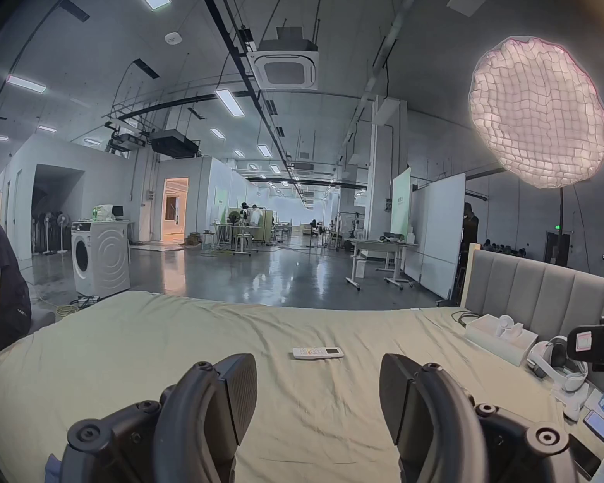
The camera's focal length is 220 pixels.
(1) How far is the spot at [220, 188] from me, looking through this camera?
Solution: 715.2 centimeters
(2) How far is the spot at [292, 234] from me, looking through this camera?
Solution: 708.1 centimeters
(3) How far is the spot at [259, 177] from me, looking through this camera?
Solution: 734.5 centimeters
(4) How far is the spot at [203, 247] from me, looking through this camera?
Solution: 623.1 centimeters
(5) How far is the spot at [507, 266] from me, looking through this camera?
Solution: 72.3 centimeters
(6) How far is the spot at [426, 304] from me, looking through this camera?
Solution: 252.2 centimeters
